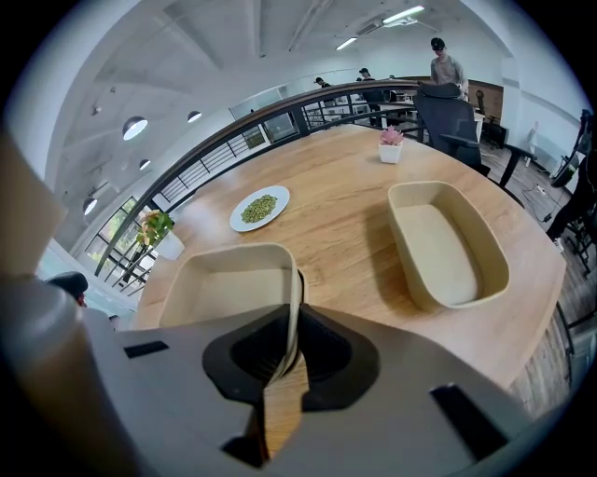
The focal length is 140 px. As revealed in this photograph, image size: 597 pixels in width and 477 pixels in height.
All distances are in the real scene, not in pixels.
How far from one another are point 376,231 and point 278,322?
0.17m

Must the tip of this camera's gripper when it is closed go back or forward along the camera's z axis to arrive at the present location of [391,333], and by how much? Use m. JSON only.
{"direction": "back", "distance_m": 0.046}

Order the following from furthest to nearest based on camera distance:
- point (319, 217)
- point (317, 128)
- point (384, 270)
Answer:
point (317, 128), point (319, 217), point (384, 270)

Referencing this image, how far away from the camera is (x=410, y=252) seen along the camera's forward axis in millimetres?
111

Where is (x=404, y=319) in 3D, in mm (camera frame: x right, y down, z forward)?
(108, 86, 112)

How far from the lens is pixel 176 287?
14.1cm

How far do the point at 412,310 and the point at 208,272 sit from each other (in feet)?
0.81

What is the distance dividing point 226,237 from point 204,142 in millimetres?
820

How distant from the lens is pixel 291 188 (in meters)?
0.34

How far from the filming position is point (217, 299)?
5.87 inches

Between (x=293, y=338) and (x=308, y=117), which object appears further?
(x=308, y=117)

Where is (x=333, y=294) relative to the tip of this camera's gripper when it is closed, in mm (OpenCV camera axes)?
(47, 17, 48)

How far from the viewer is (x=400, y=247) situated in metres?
0.14

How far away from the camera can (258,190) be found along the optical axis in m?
0.40

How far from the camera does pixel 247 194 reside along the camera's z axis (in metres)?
0.41

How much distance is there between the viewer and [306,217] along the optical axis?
25.5 centimetres

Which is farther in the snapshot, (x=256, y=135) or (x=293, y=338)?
(x=256, y=135)

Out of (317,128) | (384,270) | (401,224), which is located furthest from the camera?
(317,128)

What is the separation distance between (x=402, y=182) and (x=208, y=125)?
6742 millimetres

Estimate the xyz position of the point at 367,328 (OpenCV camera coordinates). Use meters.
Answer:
(0.040, 0.055, 0.069)

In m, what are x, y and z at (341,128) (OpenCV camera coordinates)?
(0.231, -0.579, 0.635)

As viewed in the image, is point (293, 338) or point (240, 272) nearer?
point (293, 338)

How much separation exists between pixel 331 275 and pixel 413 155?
39.7 cm

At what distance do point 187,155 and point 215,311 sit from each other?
1.04 m

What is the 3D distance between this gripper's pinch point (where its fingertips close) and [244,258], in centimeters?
7.3

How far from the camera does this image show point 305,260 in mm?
198

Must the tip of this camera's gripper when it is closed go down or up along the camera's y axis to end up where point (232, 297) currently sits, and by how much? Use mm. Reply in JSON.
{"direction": "down", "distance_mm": 20}
